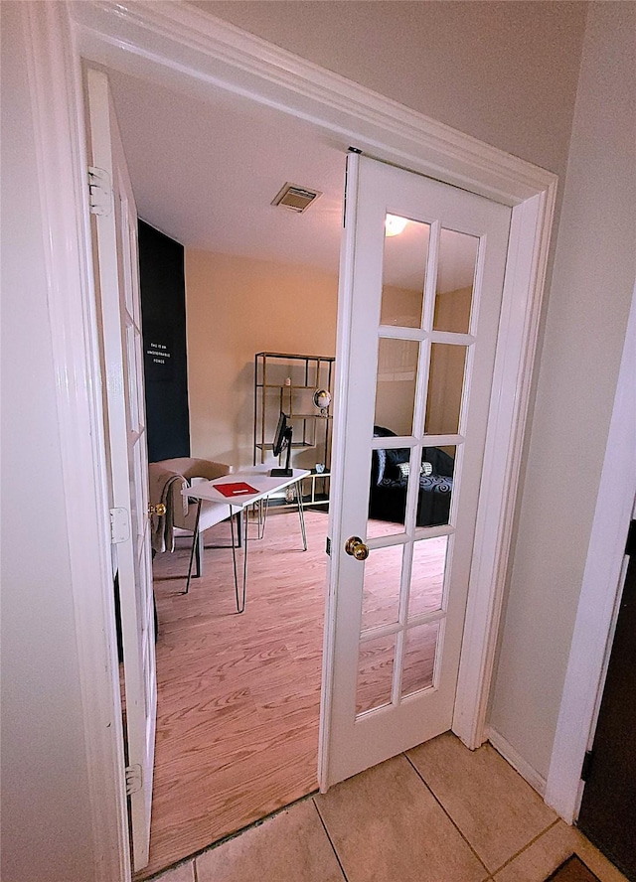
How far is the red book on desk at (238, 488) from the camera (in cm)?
232.0
